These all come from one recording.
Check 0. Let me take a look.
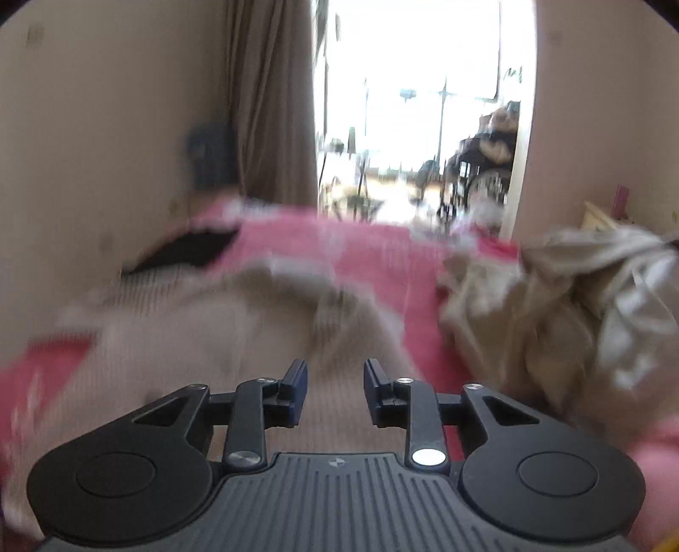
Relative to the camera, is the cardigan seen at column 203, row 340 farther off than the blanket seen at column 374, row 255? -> No
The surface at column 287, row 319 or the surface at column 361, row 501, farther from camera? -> The surface at column 287, row 319 is more distant.
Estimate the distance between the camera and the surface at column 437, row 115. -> 2.63 m, roughly.
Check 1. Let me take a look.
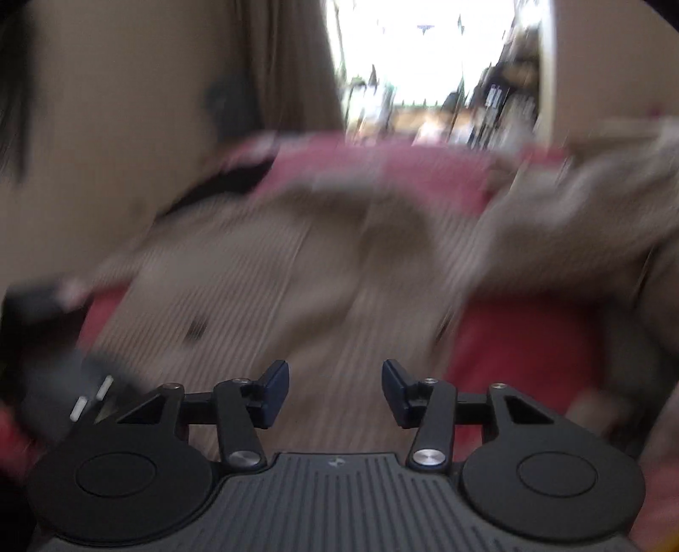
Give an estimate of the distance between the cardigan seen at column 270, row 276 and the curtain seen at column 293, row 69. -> Around 1.56 m, point to point.
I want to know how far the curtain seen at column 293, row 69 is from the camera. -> Maybe 1.41 m.
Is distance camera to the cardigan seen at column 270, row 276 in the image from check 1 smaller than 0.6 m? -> Yes
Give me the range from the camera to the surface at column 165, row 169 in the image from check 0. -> It's about 1.42 m away.
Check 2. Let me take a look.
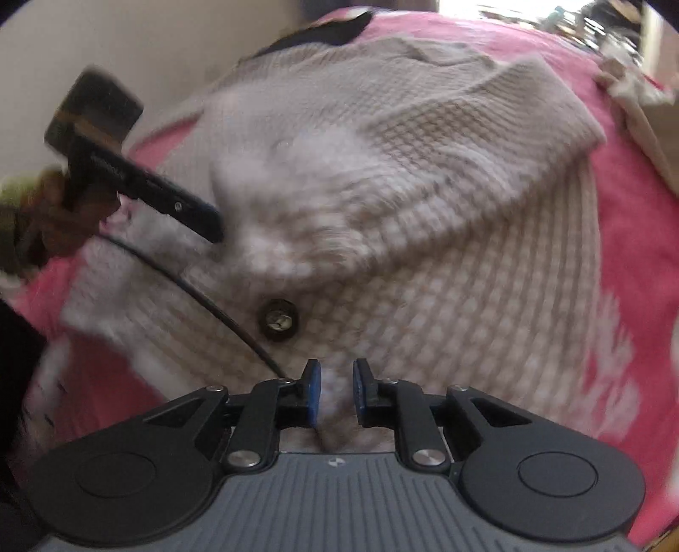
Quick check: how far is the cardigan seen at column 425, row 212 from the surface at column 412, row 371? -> The distance is about 0.10 m.
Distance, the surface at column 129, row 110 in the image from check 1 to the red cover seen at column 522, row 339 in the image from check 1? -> It comes to 1.67 m.
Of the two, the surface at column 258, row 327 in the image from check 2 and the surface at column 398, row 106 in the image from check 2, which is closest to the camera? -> The surface at column 258, row 327 in the image from check 2 is closer.
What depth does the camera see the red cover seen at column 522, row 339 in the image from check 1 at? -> Somewhere near 0.31 m.
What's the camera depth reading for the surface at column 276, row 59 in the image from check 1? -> Somewhere near 1.38 m.
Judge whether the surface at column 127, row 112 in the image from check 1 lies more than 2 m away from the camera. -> No
